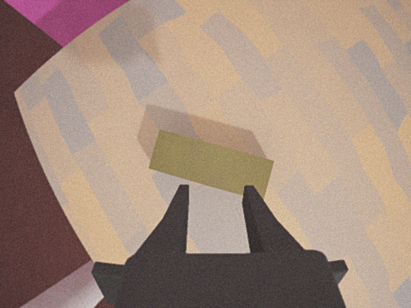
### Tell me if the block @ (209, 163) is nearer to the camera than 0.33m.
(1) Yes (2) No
(1)

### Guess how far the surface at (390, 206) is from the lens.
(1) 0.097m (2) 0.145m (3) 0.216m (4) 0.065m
(3)

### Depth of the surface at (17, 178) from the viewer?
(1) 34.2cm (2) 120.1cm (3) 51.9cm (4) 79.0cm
(2)

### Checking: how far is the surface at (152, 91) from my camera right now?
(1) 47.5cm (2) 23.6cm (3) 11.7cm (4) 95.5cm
(2)

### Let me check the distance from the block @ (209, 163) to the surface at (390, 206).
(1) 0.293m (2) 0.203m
(2)

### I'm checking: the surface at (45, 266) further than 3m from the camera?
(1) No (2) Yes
(1)

